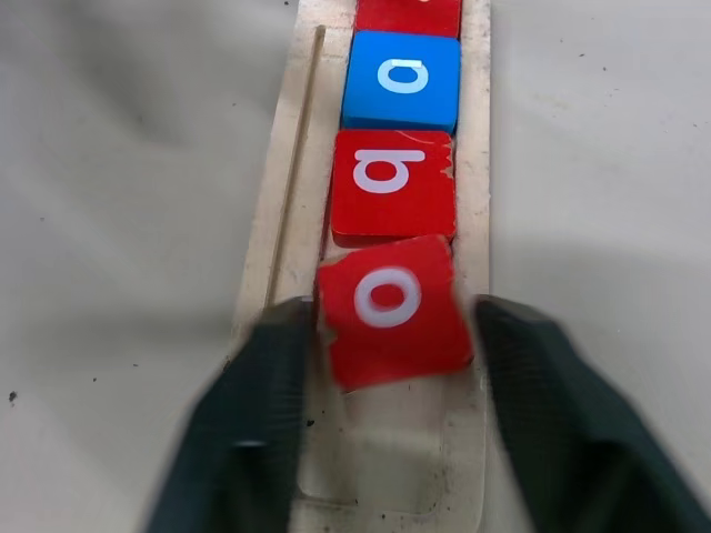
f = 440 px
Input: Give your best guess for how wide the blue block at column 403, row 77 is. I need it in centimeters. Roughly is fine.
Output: 3 cm.
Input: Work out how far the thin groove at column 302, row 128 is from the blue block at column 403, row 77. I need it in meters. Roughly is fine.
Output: 0.03 m.
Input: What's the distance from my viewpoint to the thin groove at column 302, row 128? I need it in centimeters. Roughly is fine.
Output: 13 cm.
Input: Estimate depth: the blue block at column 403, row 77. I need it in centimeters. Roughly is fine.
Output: 12 cm.
